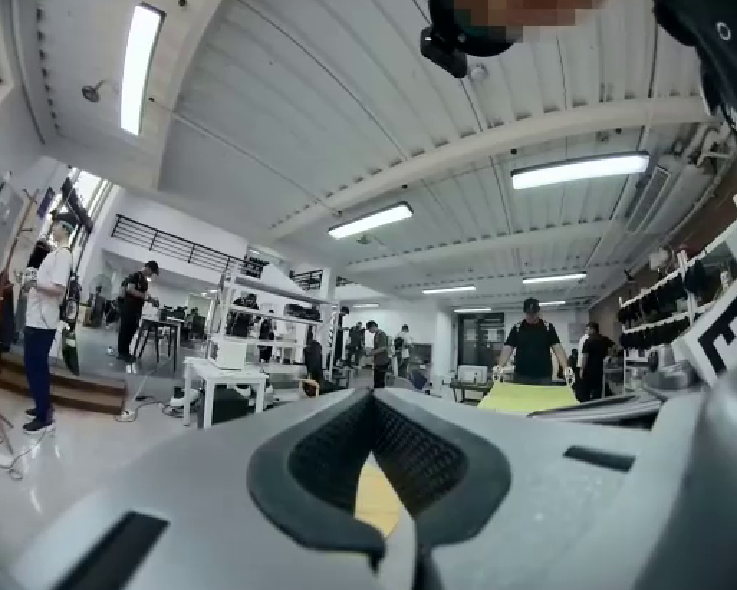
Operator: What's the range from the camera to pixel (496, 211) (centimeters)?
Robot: Roughly 244.2 cm
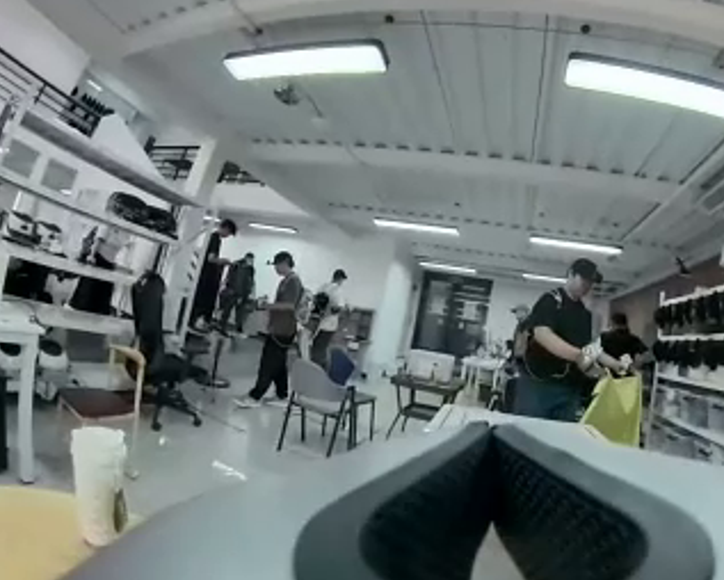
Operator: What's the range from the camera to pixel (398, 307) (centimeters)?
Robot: Roughly 486.0 cm
